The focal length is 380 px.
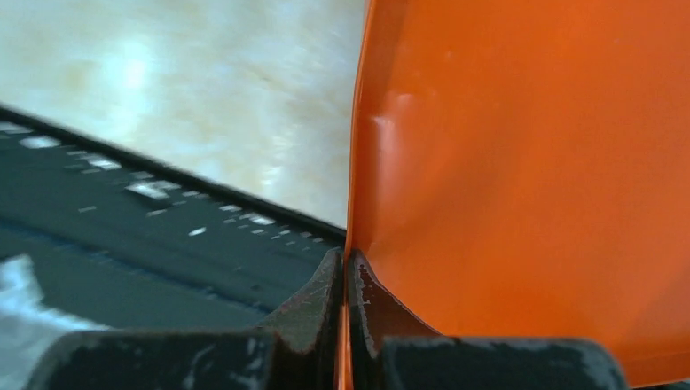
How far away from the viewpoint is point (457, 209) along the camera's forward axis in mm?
192

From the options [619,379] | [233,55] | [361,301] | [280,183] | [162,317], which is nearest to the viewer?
[619,379]

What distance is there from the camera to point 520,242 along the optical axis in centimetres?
20.2

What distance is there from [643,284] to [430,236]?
13.4 cm

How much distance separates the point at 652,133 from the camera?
0.185 meters

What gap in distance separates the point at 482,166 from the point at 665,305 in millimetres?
150

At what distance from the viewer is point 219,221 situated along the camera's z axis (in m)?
0.227

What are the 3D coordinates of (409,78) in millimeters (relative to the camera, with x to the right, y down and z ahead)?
(29, -52, 172)

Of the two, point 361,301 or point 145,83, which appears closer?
point 361,301

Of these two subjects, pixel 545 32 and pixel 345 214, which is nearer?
pixel 545 32

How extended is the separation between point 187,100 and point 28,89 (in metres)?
0.083

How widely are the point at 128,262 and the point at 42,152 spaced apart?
0.252 feet

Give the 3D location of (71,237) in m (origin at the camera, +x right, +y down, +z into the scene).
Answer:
(-0.164, 0.026, 0.232)

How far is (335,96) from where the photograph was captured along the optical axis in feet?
0.654

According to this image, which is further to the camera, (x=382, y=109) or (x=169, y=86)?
(x=169, y=86)

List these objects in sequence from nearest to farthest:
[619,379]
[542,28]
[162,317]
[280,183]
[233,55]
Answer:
[619,379] < [542,28] < [233,55] < [280,183] < [162,317]

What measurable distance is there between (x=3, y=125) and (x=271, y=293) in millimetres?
173

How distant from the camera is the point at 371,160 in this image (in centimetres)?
18.3

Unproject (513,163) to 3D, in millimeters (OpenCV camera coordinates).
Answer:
(83, -16, 188)

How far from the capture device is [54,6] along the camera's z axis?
0.620ft

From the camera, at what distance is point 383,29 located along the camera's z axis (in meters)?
0.167

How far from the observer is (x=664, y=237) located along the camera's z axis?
0.666 feet

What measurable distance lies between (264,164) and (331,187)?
3.9cm
